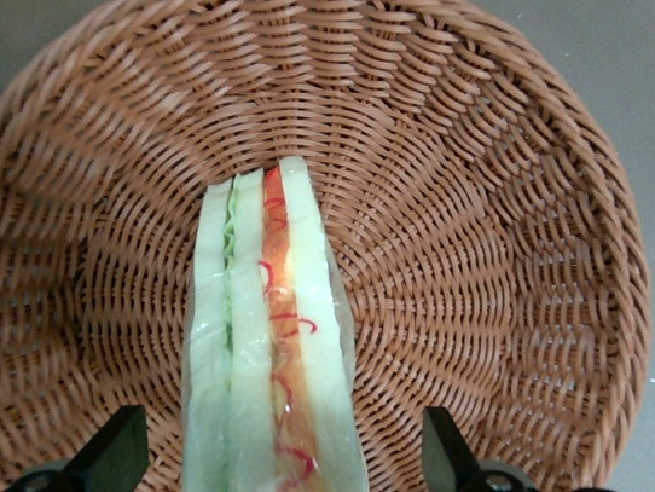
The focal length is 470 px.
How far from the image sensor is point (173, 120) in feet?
0.726

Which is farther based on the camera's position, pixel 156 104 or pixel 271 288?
pixel 156 104

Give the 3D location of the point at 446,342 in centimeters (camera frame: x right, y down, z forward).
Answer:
(5.9, 4.8, 23.2)

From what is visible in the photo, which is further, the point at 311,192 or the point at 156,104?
the point at 156,104

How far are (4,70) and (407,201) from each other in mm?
206

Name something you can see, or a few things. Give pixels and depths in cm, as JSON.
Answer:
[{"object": "basket", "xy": [514, 197], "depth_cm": 22.7}, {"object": "sandwich", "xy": [274, 378], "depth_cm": 13.7}]

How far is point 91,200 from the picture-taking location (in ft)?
0.712

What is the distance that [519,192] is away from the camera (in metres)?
0.224

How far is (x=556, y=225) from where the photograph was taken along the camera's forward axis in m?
0.216

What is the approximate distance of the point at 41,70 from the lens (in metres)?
0.178

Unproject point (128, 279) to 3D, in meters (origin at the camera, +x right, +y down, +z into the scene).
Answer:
(-0.094, 0.016, 0.220)

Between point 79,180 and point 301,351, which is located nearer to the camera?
point 301,351

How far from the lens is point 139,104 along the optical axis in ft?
0.679

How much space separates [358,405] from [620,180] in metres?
0.155

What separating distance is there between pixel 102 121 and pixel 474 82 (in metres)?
0.161

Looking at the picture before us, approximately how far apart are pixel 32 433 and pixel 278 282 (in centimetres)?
13.2

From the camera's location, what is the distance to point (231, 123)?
0.225m

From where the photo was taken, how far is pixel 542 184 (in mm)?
214
